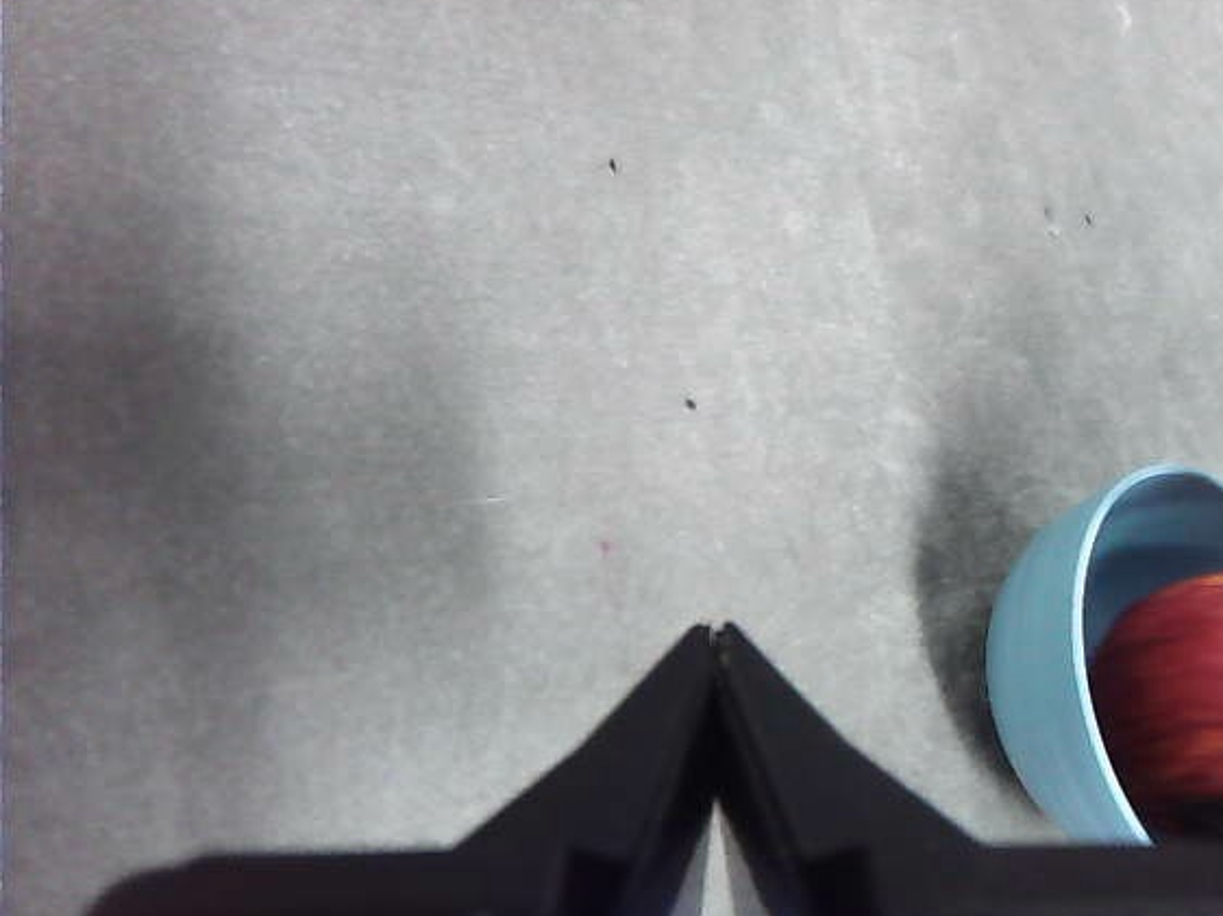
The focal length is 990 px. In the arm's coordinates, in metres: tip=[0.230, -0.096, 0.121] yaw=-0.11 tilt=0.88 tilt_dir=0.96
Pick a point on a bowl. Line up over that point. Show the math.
Bowl: pixel (1167, 525)
Going straight down, the gripper lands at: (453, 762)
Gap right in the picture ~ 0.210 m
Gap up in the picture ~ 0.077 m
Picture right, in the arm's axes = (cos(yaw), sin(yaw)) = (cos(-0.11), sin(-0.11)) = (0.994, -0.110)
Picture up, in the arm's axes = (-sin(yaw), cos(yaw)) = (0.110, 0.994)
Move = gap right * picture right + gap up * picture up = 0.210 * (0.994, -0.110) + 0.077 * (0.110, 0.994) = (0.217, 0.053) m
Target = tip + move = (0.230, -0.096) + (0.217, 0.053) = (0.447, -0.043) m
Length of the move = sqrt(0.217**2 + 0.053**2) = 0.223 m
Lined up already (within 0.02 m)? 0.223 >= 0.02, so no
